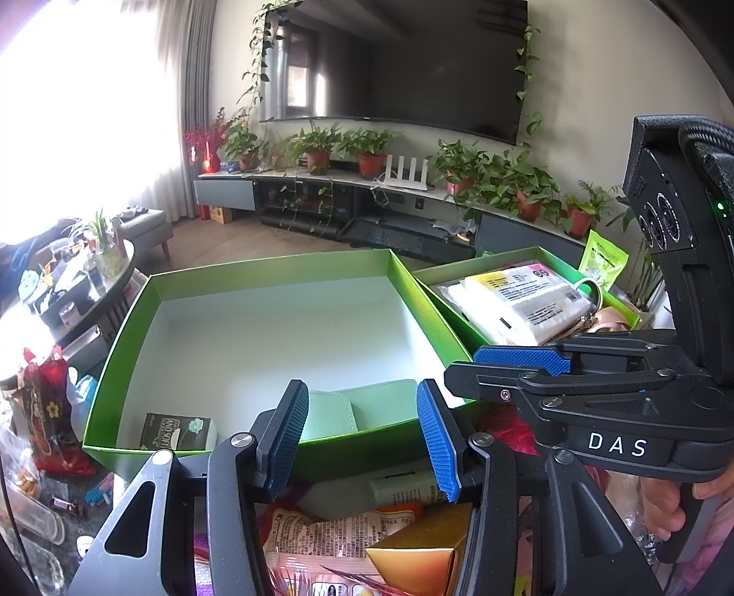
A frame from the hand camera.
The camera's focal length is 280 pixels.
Quick one: depth of pixel x=267, y=144?
Answer: approximately 151.6 cm
The small dark tissue pack located at x=179, y=431 vs the gold box located at x=422, y=555: is the first one farther from the camera?
Answer: yes
What is the distance between the camera and pixel x=197, y=185?
Answer: approximately 168.9 cm
